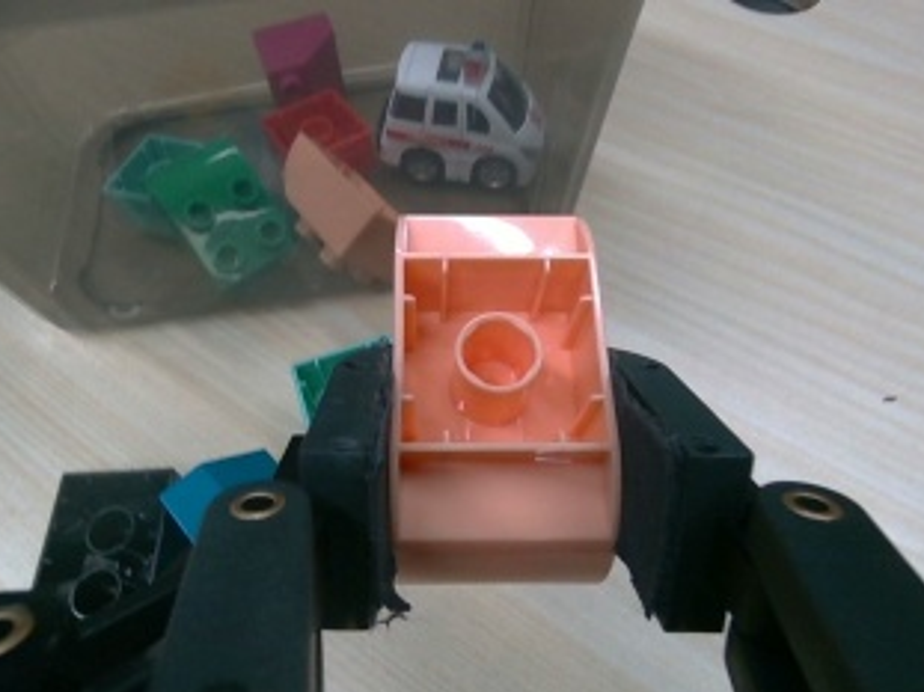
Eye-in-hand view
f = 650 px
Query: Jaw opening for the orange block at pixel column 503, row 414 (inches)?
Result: 1.2
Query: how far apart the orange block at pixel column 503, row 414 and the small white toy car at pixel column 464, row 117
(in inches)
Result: 4.0
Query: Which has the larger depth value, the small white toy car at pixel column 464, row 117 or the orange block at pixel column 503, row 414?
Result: small white toy car
